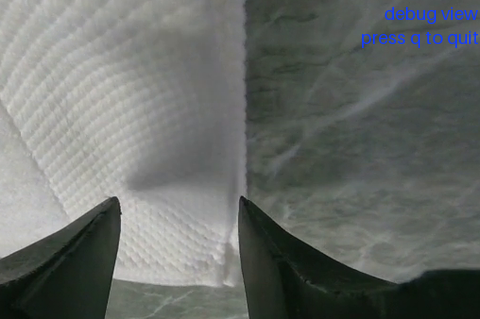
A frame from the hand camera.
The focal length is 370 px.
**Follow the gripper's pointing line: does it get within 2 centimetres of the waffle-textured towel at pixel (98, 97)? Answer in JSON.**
{"result": false}

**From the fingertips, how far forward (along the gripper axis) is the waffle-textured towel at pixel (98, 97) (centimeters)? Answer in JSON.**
{"result_cm": 1.9}

